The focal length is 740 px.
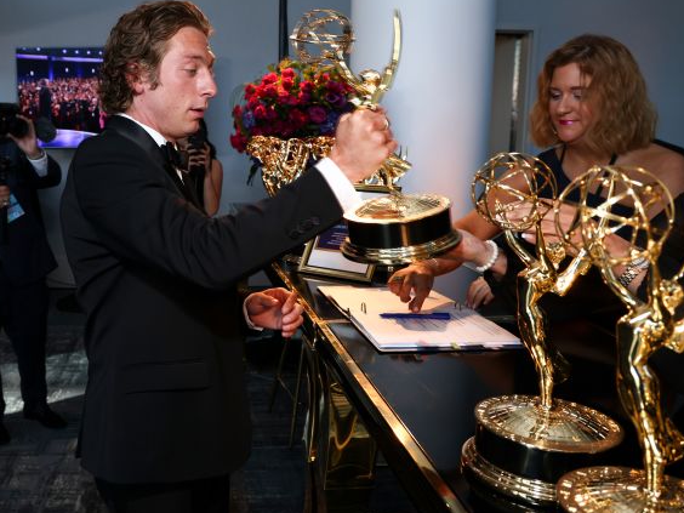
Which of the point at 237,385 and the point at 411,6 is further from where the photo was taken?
the point at 411,6

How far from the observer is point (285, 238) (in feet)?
4.19

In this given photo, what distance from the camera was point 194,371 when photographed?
1.53 meters

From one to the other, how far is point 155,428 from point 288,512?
163 cm

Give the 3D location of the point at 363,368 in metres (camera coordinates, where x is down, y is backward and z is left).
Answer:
(0.23, -1.55, -0.04)

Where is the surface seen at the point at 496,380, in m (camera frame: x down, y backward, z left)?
(0.24, -1.46, -0.30)

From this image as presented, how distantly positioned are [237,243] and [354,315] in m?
0.71

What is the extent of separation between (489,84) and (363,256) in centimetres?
200

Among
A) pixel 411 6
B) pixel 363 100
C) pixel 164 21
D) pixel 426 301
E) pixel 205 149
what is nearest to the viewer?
pixel 363 100

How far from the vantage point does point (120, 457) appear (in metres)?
1.52

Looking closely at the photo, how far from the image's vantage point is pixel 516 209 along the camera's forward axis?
1.20 m

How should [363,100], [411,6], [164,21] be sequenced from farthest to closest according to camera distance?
[411,6] → [164,21] → [363,100]

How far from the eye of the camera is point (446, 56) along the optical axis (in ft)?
9.35

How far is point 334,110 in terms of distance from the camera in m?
2.93

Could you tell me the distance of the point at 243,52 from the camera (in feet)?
22.9

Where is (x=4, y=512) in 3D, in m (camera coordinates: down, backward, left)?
(1.03, -2.96, 1.36)

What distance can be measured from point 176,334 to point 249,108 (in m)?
1.71

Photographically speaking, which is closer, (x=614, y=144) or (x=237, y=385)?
(x=237, y=385)

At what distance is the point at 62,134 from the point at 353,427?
5.70 m

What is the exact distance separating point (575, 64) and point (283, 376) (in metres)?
2.93

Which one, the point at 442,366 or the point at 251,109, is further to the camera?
the point at 251,109

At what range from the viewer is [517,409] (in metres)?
1.10

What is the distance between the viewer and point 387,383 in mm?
1450
